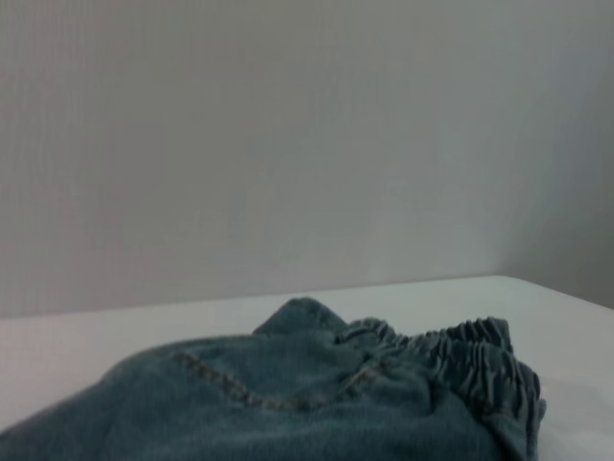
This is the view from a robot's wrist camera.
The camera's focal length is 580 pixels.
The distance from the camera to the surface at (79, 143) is 427 mm.
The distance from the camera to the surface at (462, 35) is 588 mm.
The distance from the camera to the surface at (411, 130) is 594 mm.
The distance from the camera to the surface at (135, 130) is 446 mm.
